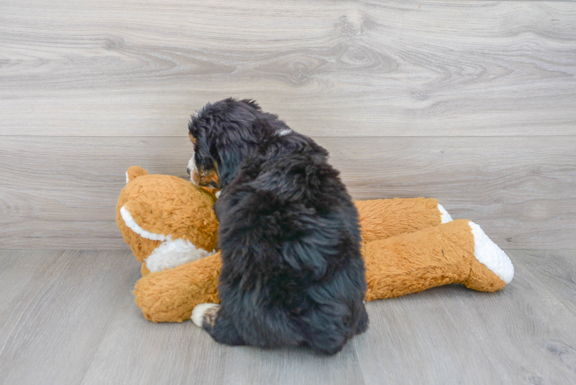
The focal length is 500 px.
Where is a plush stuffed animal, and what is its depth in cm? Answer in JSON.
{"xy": [387, 245], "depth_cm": 73.1}
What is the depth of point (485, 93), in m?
0.797
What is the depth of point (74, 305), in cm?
69.5
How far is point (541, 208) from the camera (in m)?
0.862
